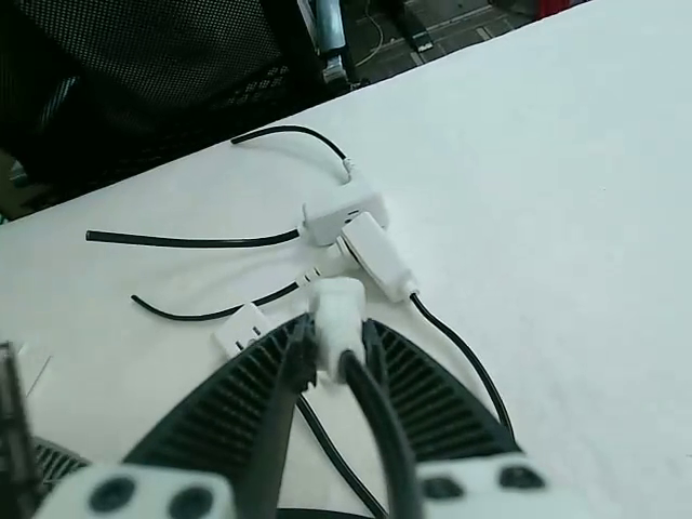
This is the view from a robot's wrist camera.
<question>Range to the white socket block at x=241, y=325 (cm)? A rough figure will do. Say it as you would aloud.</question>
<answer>Twenty-eight centimetres</answer>
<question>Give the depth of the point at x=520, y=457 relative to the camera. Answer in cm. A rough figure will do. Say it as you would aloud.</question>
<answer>Eight centimetres</answer>
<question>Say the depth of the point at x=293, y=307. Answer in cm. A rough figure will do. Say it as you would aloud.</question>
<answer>Thirty centimetres</answer>
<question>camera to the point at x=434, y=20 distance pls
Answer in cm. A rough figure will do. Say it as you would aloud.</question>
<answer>One hundred seventy-four centimetres</answer>
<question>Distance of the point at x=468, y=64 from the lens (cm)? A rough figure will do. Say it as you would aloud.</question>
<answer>Forty-one centimetres</answer>
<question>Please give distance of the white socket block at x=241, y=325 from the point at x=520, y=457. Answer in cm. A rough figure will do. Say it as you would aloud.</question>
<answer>Twenty-two centimetres</answer>
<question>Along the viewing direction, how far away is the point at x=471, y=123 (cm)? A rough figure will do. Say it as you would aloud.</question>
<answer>Thirty-six centimetres</answer>
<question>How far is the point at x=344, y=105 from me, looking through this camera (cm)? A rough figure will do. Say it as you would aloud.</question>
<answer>Forty-one centimetres</answer>
